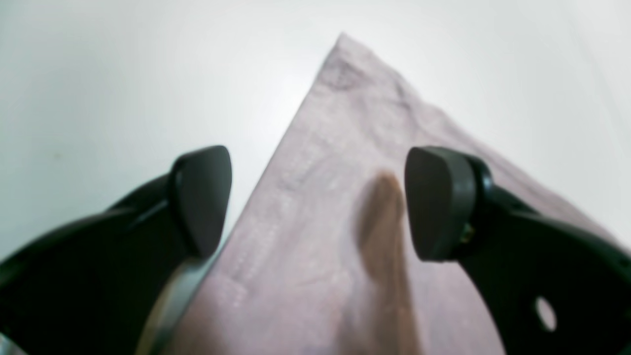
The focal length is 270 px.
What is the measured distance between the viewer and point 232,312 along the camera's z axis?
11.4cm

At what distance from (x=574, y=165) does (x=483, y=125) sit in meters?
0.064

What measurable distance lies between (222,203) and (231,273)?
38 mm

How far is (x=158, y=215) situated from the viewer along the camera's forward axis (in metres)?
0.068

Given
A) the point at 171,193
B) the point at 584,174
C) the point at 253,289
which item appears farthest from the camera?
the point at 584,174

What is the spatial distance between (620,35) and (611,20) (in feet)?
0.040

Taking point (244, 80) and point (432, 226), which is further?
point (244, 80)

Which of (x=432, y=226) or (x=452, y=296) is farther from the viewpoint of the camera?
(x=452, y=296)

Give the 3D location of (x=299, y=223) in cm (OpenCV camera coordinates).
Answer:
(-1.0, 2.0, 12.4)

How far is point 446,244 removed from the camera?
75mm

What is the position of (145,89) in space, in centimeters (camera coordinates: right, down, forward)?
(-8.0, -4.1, 12.2)

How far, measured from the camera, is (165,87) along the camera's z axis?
0.405 feet

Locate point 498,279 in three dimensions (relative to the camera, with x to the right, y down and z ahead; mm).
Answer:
(45, 25, 67)

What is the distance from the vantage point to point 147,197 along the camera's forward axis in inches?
2.68

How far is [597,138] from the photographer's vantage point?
163 millimetres

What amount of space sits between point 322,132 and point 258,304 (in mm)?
84

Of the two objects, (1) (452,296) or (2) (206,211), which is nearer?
(2) (206,211)

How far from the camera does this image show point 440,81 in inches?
5.87

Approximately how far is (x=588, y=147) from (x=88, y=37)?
0.276 meters

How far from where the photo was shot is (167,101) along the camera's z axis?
123 millimetres

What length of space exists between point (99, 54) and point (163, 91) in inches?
1.29

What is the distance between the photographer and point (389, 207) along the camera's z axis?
13.2 centimetres

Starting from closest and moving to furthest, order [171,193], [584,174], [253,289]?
[171,193] < [253,289] < [584,174]
